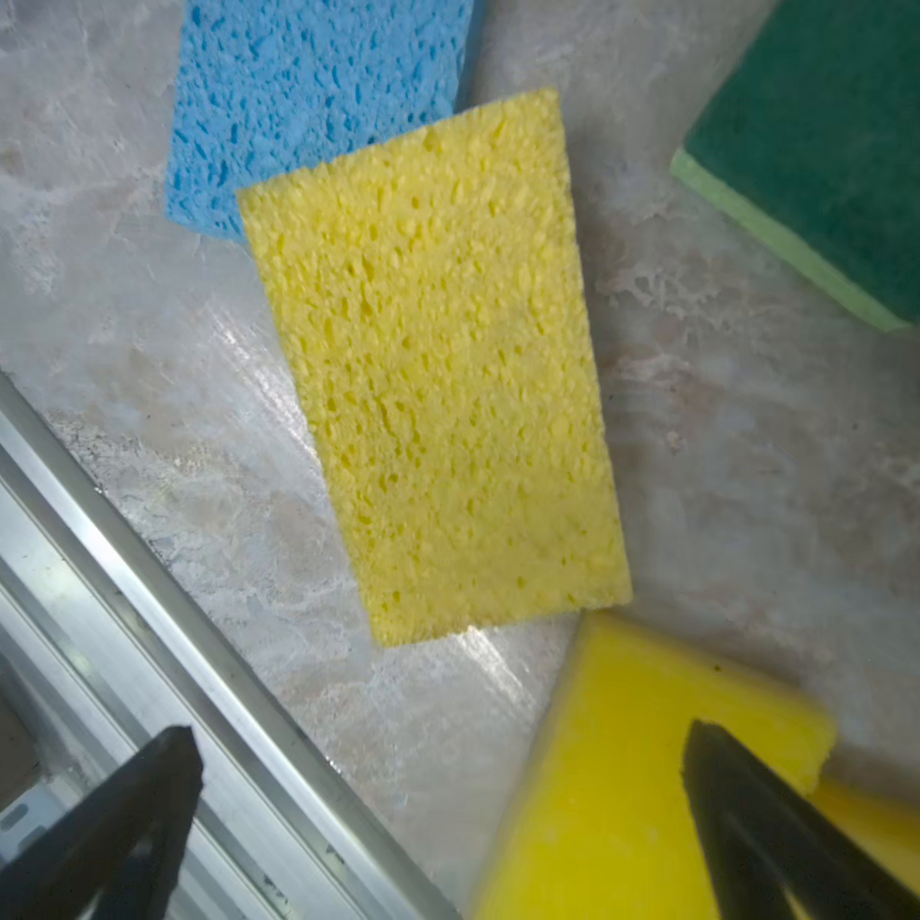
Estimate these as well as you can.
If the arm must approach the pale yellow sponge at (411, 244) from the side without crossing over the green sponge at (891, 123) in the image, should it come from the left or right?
left
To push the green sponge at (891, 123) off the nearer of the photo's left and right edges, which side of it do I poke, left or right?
left
